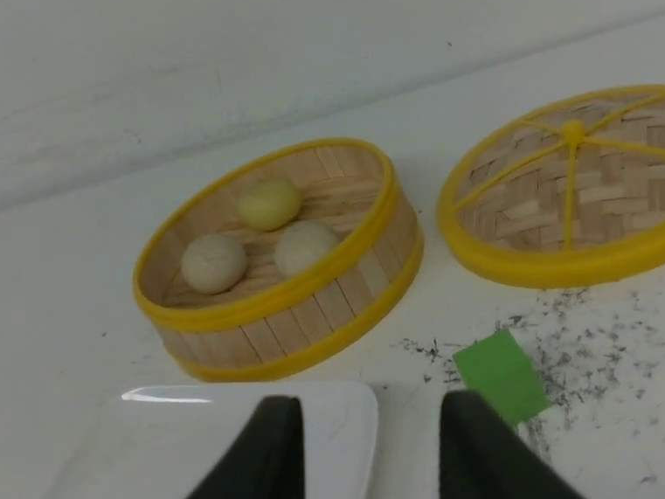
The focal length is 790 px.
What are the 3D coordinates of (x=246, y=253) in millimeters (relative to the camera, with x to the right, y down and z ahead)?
(-66, 3, 604)

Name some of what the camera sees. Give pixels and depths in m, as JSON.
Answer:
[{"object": "basket", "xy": [284, 330], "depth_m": 0.486}]

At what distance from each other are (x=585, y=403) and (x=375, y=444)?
112 mm

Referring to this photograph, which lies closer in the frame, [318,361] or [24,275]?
[318,361]

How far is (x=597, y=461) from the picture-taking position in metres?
0.38

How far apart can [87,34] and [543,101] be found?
1.404ft

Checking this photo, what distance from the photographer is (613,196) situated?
18.48 inches

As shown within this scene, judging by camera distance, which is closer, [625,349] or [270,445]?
[270,445]

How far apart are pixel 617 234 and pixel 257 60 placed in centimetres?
41.3

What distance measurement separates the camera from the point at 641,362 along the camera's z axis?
0.41m

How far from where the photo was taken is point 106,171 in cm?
86.8

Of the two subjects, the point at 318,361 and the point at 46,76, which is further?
the point at 46,76

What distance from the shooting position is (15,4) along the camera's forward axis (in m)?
0.74

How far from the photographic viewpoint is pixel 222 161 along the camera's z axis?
806 millimetres

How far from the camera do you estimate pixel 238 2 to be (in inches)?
28.04

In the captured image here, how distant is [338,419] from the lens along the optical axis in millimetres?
459

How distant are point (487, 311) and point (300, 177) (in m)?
0.20

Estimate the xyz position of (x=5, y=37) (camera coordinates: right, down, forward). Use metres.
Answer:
(-0.318, -0.207, 0.769)
